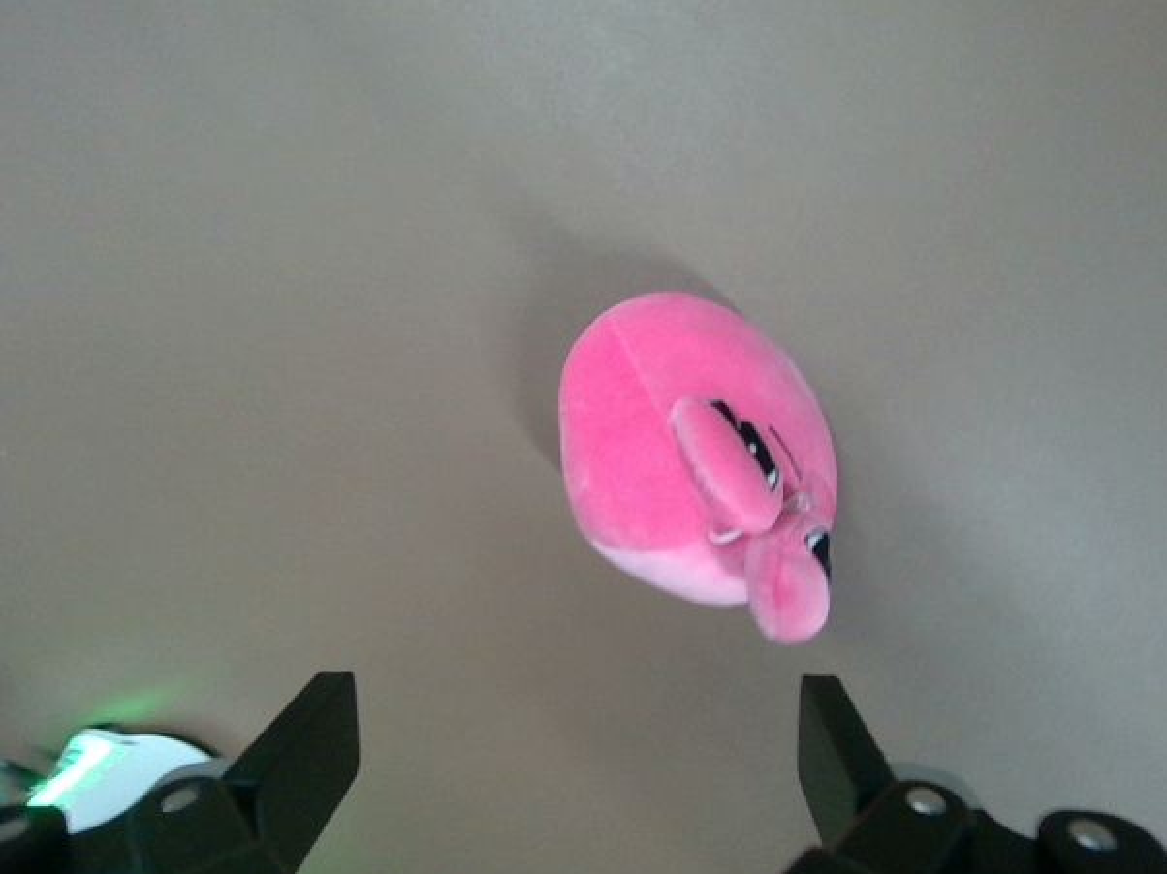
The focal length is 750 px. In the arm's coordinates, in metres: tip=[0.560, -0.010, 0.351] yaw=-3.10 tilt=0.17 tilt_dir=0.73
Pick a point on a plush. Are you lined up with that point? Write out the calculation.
Plush: at (694, 438)
Where the gripper would land: (658, 490)
Error right in the image ≈ 0.019 m
Error up in the image ≈ 0.032 m
Image right, in the arm's axes = (cos(yaw), sin(yaw)) = (cos(-3.10), sin(-3.10)) = (-0.999, -0.042)
Image up, in the arm's axes = (-sin(yaw), cos(yaw)) = (0.042, -0.999)
Move = error right × image right + error up × image up = 0.019 × (-0.999, -0.042) + 0.032 × (0.042, -0.999) = (-0.018, -0.033) m
Goal = tip + move = (0.560, -0.010) + (-0.018, -0.033) = (0.542, -0.043) m
Distance to move = √((-0.018)² + (-0.033)²) = 0.038 m
Lined up (within 0.02 m)? 0.038 ≥ 0.02, so no
